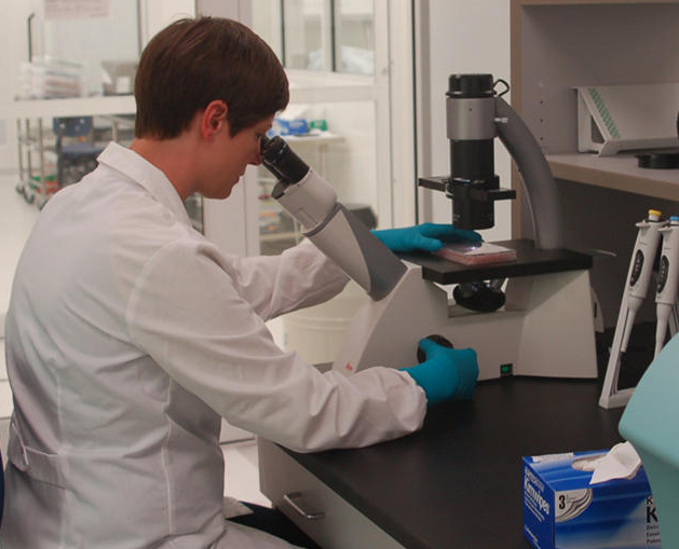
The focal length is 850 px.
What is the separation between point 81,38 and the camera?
279 cm

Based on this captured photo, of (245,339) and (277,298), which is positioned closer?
(245,339)

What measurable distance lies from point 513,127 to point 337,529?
699 mm

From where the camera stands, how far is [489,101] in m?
1.36

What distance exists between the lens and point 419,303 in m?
1.36

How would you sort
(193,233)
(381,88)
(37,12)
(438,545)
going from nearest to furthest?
(438,545) < (193,233) < (37,12) < (381,88)

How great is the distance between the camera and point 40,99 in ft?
9.10

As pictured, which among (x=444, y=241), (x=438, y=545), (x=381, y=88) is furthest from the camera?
(x=381, y=88)

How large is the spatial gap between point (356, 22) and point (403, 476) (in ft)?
8.08

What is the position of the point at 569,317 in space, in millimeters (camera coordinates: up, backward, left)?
(-73, -1422, -387)

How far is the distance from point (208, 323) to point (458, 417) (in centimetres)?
45

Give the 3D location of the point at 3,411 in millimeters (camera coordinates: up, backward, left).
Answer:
(-468, -2891, 1146)

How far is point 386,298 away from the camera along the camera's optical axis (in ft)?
4.43

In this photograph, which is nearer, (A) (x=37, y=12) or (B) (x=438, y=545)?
(B) (x=438, y=545)

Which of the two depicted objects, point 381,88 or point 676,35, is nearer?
point 676,35

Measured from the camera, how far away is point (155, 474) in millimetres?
1099

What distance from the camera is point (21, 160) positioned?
280cm

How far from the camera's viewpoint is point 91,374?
1075 mm

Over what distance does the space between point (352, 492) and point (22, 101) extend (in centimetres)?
216

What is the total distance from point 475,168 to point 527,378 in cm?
37

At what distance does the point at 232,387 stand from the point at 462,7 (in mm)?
2531

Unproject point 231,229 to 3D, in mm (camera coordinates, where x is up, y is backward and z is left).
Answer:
(158, -2942, 375)

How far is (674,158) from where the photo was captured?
4.60 ft
